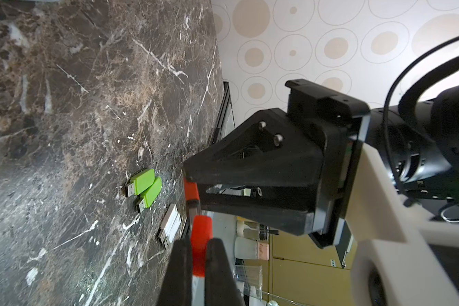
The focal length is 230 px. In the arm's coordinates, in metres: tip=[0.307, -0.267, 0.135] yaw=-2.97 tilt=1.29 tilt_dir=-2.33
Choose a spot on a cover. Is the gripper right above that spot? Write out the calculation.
Cover: at (200, 230)
Spot straight below the gripper: (0, 223)
Gap right in the image ~ 0.000 m
Gap up in the image ~ 0.008 m, after correcting for the viewing angle (in raw pixels, the point is below the landing spot)
Image right, in the arm's axes = (cos(yaw), sin(yaw)) = (cos(-2.97), sin(-2.97)) = (-0.985, -0.171)
Image up, in the arm's axes = (-sin(yaw), cos(yaw)) = (0.171, -0.985)
Move = gap right * image right + gap up * image up = 0.000 * (-0.985, -0.171) + 0.008 * (0.171, -0.985) = (0.001, -0.008) m
New position = tip + move = (0.307, -0.267) + (0.001, -0.008) = (0.308, -0.275) m
Length of the move = sqrt(0.001**2 + (-0.008)**2) = 0.008 m
Lined up (within 0.02 m)? 0.008 < 0.02, so yes
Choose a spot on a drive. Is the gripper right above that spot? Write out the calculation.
Drive: at (170, 225)
Spot straight below the gripper: (0, 223)
Gap right in the image ~ 0.223 m
Gap up in the image ~ -0.056 m
Image right, in the arm's axes = (cos(yaw), sin(yaw)) = (cos(-2.97), sin(-2.97)) = (-0.985, -0.171)
Image up, in the arm's axes = (-sin(yaw), cos(yaw)) = (0.171, -0.985)
Move = gap right * image right + gap up * image up = 0.223 * (-0.985, -0.171) + (-0.056) * (0.171, -0.985) = (-0.229, 0.017) m
New position = tip + move = (0.307, -0.267) + (-0.229, 0.017) = (0.078, -0.250) m
Length of the move = sqrt((-0.229)**2 + 0.017**2) = 0.230 m
Lined up (within 0.02 m)? 0.230 >= 0.02, so no
